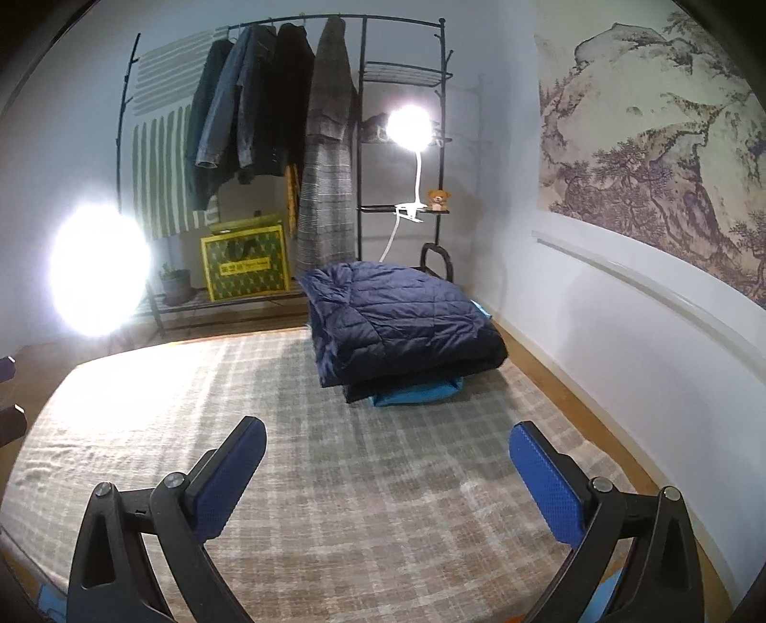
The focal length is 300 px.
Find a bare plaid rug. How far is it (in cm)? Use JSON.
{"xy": [334, 502], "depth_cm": 30.1}
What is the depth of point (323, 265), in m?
0.975
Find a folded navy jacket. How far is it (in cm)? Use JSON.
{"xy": [402, 321], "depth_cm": 44.2}
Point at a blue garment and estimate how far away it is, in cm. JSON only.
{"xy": [416, 392], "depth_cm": 44.8}
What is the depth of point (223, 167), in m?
0.741
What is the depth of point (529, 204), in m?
1.071
